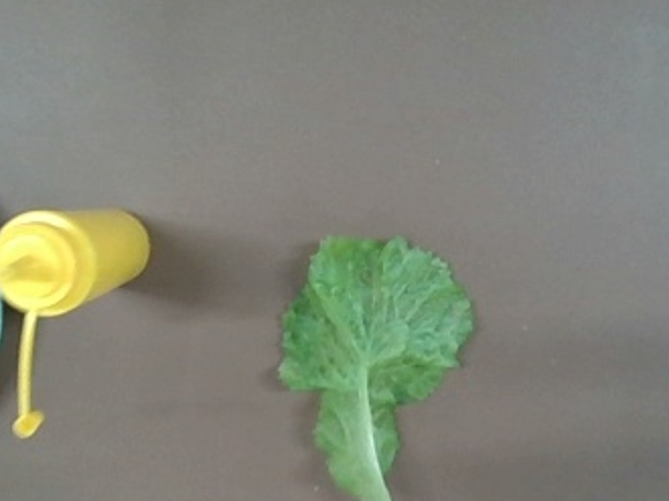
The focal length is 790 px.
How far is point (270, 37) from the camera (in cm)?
46.2
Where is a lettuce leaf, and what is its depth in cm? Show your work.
Pixel: (380, 323)
Endpoints: (322, 451), (412, 247)
Span in the image = √((412 − 322)² + (451 − 247)²) = 223 px
Actual span ≈ 13.9 cm
Depth = focal length × actual span ÷ span in the image = 790 × 13.9 ÷ 223 = 49.2 cm
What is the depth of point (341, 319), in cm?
47.6
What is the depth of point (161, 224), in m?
0.49
